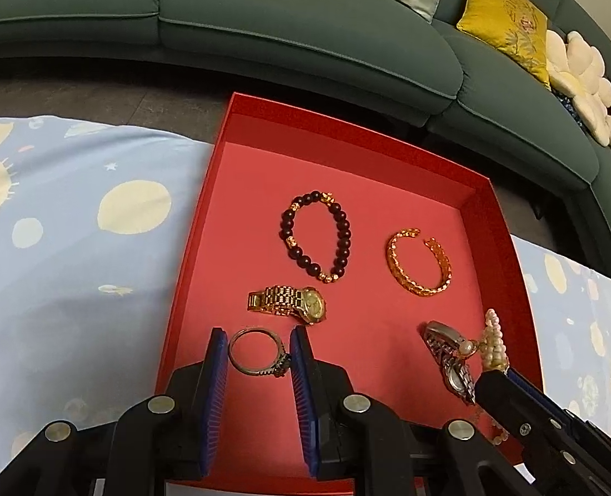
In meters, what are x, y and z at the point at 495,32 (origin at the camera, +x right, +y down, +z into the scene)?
(0.660, -0.709, 0.855)

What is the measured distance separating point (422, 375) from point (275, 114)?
0.213m

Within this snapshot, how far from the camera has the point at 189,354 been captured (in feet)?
0.568

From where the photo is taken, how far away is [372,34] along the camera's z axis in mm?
636

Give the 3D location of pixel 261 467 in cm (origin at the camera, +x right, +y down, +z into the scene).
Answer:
(-2.0, 11.6, 15.4)

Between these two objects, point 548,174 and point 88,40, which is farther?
point 548,174

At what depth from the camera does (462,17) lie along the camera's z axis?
88.0cm

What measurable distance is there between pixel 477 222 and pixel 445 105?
1.949ft

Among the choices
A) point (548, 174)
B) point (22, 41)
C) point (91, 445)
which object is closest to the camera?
point (91, 445)

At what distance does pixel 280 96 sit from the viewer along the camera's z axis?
988mm

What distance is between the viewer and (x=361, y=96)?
2.500 ft

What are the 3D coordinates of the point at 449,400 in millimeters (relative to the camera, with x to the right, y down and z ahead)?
(104, 105, 211)

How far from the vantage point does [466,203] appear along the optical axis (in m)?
0.313

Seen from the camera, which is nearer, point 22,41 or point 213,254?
point 213,254

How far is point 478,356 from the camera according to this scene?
23.9 cm

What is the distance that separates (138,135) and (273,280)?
0.158 meters

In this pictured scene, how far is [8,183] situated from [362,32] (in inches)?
27.62

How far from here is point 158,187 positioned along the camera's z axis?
22.4cm

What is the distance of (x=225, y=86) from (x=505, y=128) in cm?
80.5

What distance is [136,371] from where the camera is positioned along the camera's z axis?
15.9 cm

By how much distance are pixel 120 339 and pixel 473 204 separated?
312 mm

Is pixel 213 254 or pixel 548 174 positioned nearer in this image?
pixel 213 254

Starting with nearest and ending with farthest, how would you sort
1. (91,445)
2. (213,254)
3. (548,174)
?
(91,445), (213,254), (548,174)
